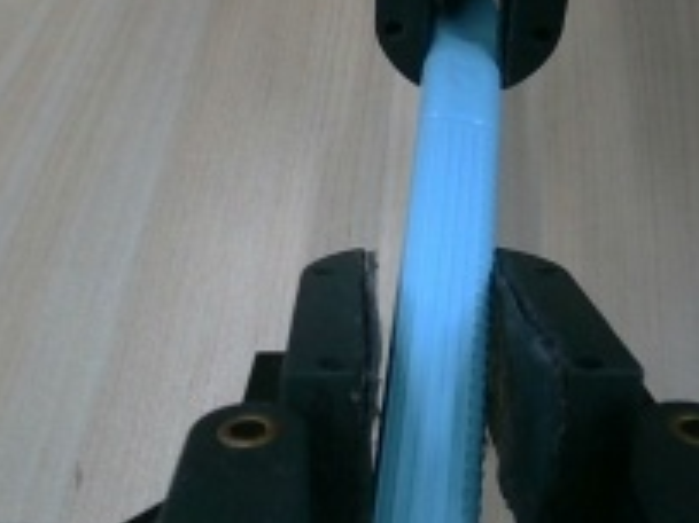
pixel (239, 101) depth estimate: 17.5 centimetres
measured depth of the light blue toothbrush seen at (449, 273): 8.9 centimetres
deeper object, pixel (580, 8) vs pixel (98, 438): pixel (580, 8)
farther from camera (pixel (480, 225) vs pixel (129, 184)): pixel (129, 184)
pixel (521, 91) camera distance: 17.0 centimetres
viewer distance to pixel (559, 63): 17.4 centimetres
